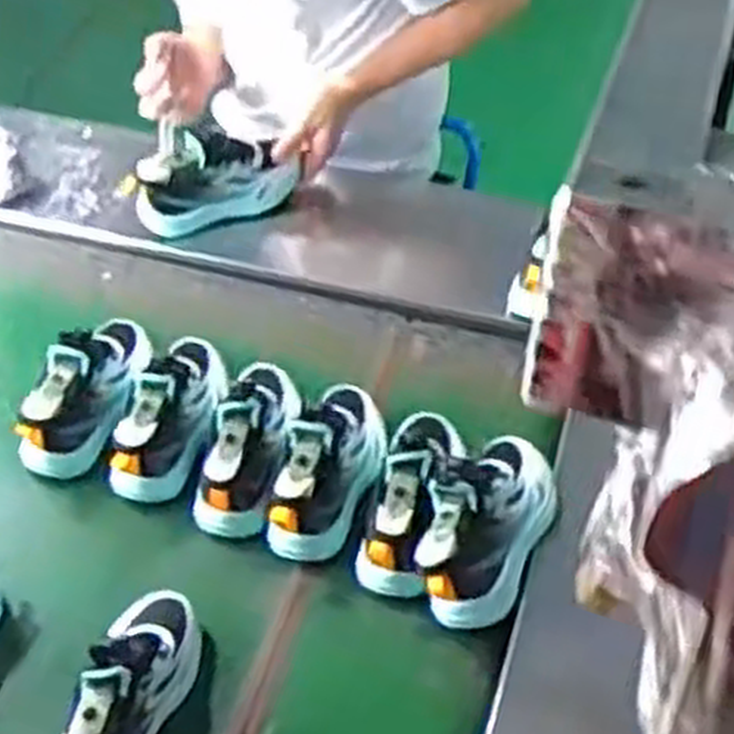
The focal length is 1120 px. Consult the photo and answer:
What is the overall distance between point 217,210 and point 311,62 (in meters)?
0.223

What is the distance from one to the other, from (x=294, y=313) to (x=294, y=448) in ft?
1.048

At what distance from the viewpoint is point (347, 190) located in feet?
4.939

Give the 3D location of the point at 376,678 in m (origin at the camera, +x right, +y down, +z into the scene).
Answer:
(0.008, 0.277, 0.992)

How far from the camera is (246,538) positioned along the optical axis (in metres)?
1.064

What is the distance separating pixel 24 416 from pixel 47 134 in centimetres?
58.4

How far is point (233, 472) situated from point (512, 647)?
0.302m

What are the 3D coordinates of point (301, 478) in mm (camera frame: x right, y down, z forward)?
(-61, 103, 1030)

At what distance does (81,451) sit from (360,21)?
0.640 m

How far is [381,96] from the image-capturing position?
1.452m

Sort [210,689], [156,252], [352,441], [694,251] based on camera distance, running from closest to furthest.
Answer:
[694,251] < [210,689] < [352,441] < [156,252]

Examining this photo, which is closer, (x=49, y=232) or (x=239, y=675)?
(x=239, y=675)

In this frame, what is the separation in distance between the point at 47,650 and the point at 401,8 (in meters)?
0.871

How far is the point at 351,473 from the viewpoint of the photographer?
1071 millimetres

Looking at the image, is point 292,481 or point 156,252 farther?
point 156,252

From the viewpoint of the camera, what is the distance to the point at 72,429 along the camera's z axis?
3.668 feet

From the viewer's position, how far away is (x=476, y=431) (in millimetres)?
1192

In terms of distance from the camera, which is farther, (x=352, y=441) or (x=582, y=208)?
(x=352, y=441)

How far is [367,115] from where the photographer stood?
146.7 cm

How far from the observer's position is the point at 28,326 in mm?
1285

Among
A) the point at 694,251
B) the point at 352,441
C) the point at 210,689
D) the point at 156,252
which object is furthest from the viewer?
the point at 156,252

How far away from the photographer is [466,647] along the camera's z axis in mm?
1006

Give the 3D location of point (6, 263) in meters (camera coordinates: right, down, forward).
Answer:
(-0.460, -0.133, 1.414)
